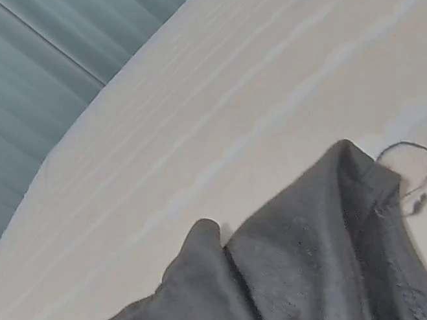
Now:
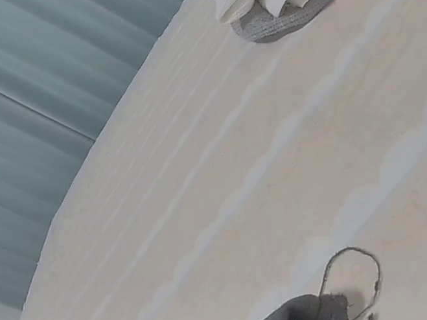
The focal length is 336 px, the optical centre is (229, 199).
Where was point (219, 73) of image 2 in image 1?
[266, 16]
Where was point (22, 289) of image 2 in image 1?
[3, 220]
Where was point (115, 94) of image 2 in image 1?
[136, 42]
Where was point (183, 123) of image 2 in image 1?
[219, 57]
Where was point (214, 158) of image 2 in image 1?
[254, 82]
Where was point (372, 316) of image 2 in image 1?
[424, 196]
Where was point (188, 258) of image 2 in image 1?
[214, 165]
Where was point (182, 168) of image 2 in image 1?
[215, 93]
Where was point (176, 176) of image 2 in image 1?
[206, 100]
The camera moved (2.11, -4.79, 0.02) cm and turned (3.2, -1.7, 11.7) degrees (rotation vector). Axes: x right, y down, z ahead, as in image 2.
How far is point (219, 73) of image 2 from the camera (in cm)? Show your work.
In image 1: (266, 16)
Lens distortion: too large to triangulate
Depth by eye ~ 33.2 cm
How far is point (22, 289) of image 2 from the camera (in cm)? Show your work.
In image 1: (3, 220)
Lens distortion: too large to triangulate
Depth by eye ~ 210.3 cm
